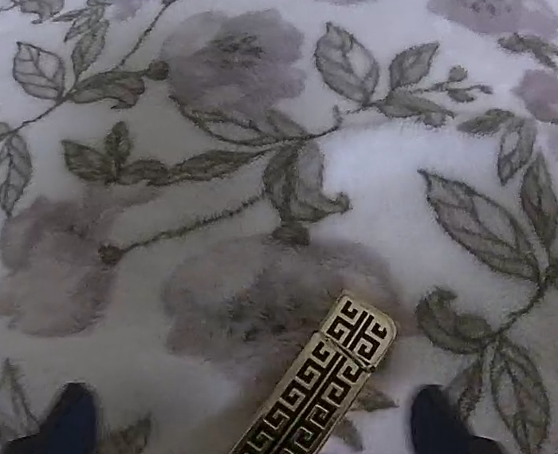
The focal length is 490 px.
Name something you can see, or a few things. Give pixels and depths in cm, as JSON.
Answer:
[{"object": "flowered cloth", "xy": [172, 73], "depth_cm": 19.9}]

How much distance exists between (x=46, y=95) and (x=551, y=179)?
215mm

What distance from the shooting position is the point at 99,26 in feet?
0.72

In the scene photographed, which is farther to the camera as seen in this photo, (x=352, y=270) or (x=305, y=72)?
(x=305, y=72)

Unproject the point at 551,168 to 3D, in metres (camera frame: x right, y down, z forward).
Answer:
(0.105, -0.024, 0.168)

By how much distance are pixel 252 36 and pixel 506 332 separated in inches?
6.24

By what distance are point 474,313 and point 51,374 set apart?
136mm

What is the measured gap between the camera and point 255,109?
0.612ft

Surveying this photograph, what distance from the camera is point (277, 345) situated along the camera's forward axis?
0.14 metres

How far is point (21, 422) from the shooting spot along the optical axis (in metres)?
0.13

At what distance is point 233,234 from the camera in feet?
0.53

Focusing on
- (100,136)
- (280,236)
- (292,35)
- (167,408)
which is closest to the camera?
(167,408)

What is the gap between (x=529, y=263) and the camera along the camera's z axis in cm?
15.3

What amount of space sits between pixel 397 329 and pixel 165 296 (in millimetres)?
74

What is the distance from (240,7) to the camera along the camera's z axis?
0.713 feet

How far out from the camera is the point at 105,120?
0.621ft

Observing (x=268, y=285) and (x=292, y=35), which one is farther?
(x=292, y=35)

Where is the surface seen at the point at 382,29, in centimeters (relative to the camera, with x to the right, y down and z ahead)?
(4.7, -9.0, 20.7)
